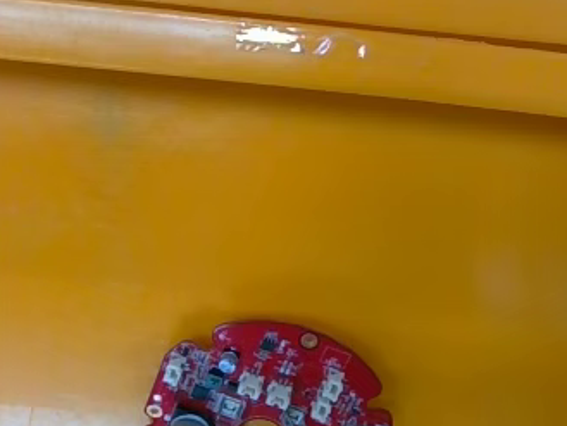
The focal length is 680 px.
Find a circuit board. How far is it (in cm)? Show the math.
Pixel: (312, 392)
Edges: (147, 413), (388, 413)
Span in the image = 388 - 147 = 241 px
Real span: about 9.2 cm
Distance = focal length * real span / span in the image = 680 * 9.2 / 241 = 26.0 cm
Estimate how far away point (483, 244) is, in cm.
24.4
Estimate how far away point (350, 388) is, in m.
0.249
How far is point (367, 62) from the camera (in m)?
0.160
